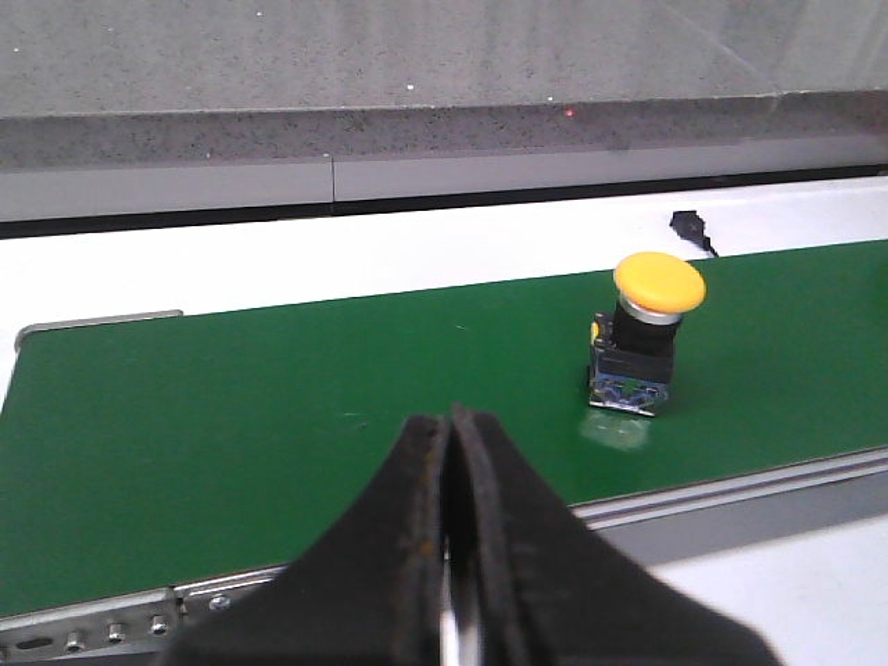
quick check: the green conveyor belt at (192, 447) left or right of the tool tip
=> left
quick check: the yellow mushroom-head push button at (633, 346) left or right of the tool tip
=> right
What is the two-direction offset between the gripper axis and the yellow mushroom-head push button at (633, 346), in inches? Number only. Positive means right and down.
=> (3.7, 2.4)
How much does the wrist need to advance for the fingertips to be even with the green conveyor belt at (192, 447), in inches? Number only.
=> 6.6
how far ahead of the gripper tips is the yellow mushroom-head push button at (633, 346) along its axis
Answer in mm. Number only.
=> 200
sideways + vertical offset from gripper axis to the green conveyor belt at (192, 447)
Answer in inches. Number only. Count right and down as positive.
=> (-4.3, 3.7)
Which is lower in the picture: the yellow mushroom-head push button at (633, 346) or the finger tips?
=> the finger tips
